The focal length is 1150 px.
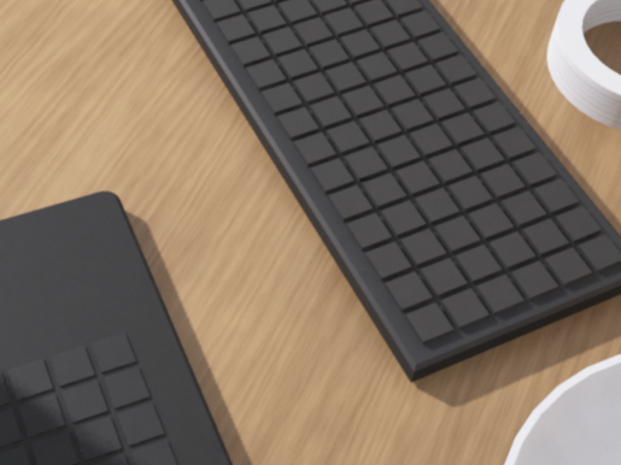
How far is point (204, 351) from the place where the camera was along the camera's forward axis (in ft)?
1.721

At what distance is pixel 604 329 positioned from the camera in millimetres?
547

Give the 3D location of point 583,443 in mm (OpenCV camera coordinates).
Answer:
(112, 87, 474)

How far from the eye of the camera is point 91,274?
53.1cm

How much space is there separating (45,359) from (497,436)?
20.3 centimetres

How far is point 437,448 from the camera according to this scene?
503mm

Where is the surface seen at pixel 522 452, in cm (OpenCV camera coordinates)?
(8.1, 8.4, 44.0)

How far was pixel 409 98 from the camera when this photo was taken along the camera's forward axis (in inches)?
23.87

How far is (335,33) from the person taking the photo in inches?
24.91

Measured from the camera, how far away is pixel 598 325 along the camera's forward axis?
0.548m

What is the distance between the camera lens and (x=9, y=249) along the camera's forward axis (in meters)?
0.536

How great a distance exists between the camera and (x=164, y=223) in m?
0.567

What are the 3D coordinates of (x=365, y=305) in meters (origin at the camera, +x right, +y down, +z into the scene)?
(0.026, 0.034, 0.539)

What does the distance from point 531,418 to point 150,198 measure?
0.232m
